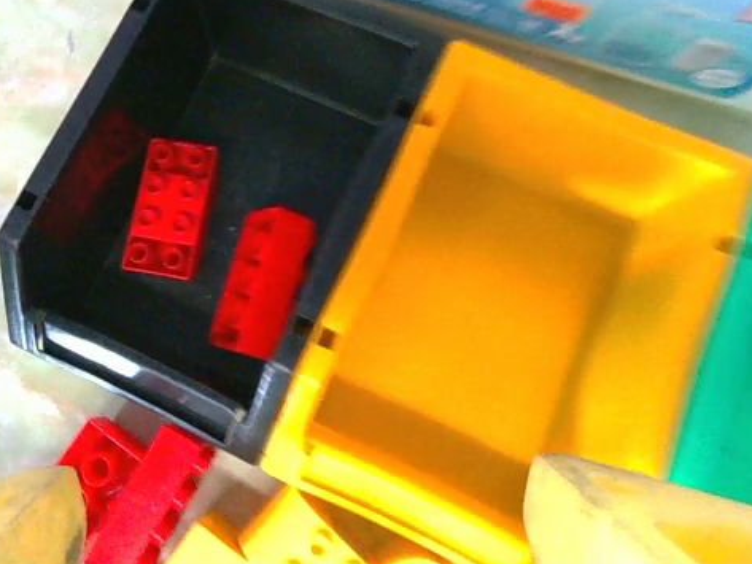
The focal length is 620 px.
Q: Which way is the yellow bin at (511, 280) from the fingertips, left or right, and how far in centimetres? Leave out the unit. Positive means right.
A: 10.0
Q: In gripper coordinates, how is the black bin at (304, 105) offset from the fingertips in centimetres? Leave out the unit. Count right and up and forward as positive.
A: [0.4, 0.7, 24.5]
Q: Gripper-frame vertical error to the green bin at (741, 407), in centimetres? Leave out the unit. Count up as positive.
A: -6.0
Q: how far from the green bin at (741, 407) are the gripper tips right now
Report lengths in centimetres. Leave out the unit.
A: 18.4
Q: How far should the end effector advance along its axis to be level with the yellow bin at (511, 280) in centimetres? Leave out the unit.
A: 18.6
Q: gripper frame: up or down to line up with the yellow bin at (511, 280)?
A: down
